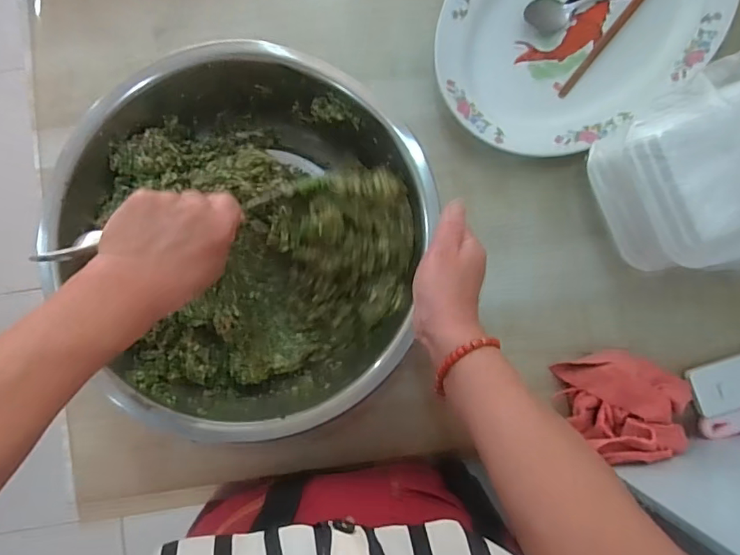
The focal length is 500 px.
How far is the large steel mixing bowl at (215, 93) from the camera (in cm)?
48.6
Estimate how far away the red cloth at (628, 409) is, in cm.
48.9
